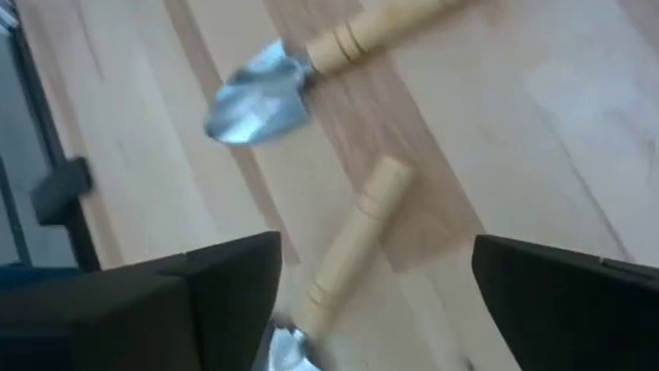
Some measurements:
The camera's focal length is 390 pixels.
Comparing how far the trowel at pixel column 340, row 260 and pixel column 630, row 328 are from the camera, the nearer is pixel column 630, row 328.
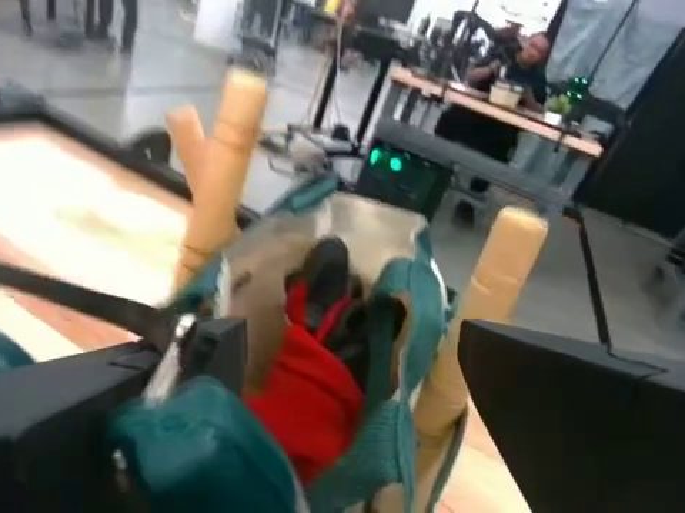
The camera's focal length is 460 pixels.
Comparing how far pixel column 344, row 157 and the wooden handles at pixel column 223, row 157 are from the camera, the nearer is the wooden handles at pixel column 223, row 157.
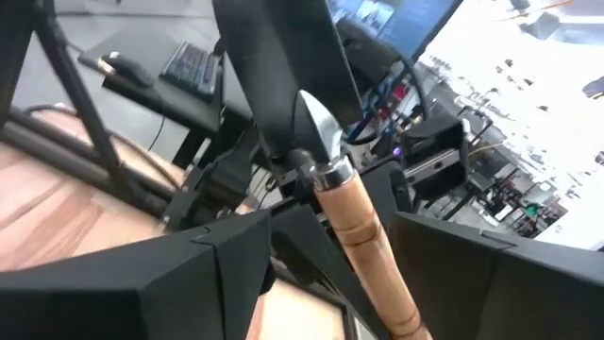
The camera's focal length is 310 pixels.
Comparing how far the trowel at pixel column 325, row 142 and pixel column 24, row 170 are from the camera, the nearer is the trowel at pixel column 325, row 142.
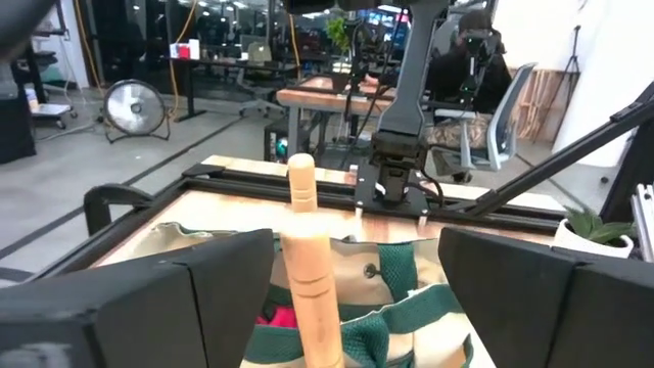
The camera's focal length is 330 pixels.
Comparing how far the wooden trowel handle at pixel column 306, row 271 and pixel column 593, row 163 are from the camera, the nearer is the wooden trowel handle at pixel column 306, row 271.
